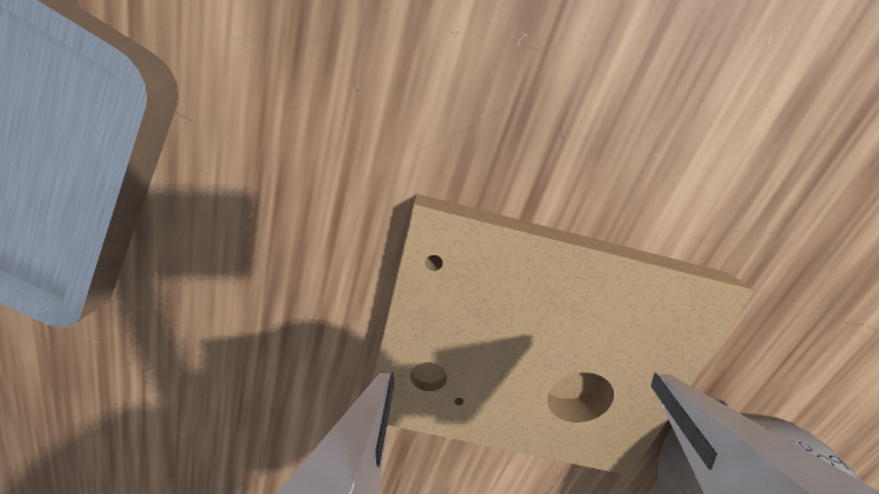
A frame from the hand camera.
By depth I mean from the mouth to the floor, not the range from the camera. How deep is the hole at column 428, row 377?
Approx. 0.5 cm
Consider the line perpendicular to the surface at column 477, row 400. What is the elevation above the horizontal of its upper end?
Approx. 90°
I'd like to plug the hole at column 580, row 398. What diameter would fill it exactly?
Approx. 2.9 cm
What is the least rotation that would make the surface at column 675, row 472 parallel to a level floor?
Approx. 90°
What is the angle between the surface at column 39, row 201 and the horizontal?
Approx. 0°
